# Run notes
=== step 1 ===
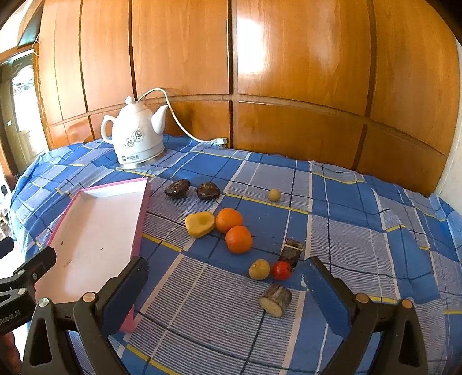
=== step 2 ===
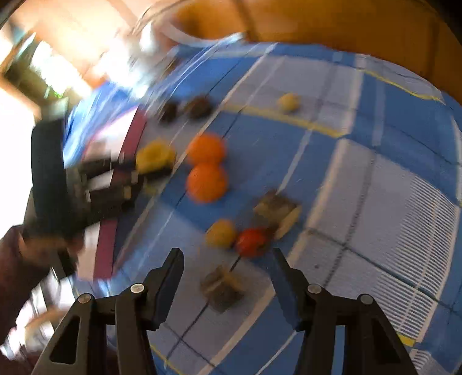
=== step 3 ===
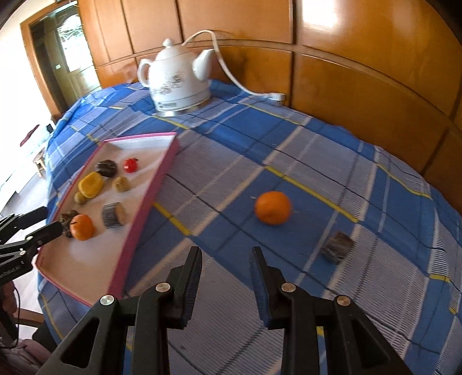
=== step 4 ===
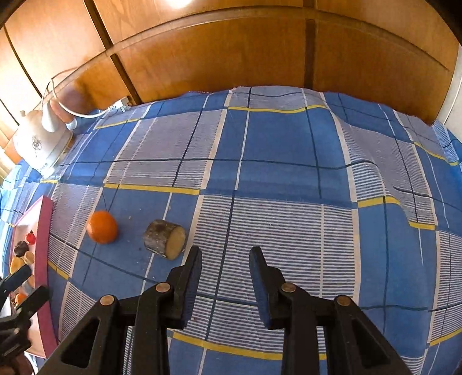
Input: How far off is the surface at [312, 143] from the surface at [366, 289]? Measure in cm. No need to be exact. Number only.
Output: 18
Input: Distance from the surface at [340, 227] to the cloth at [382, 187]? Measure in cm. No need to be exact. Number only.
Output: 6
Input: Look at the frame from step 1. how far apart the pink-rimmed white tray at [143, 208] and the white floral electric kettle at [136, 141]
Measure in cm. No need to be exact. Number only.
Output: 22
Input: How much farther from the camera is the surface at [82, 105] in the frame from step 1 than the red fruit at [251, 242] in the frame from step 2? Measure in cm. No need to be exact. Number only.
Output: 52
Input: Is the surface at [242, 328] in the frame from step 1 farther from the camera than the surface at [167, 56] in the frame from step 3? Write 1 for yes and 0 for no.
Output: 0
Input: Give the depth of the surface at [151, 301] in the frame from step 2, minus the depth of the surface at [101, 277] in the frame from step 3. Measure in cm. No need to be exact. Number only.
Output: -12
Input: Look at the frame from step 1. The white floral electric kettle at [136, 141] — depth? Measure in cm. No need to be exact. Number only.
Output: 43
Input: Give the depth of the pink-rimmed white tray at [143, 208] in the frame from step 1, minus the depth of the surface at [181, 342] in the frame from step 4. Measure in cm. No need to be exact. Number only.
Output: 18
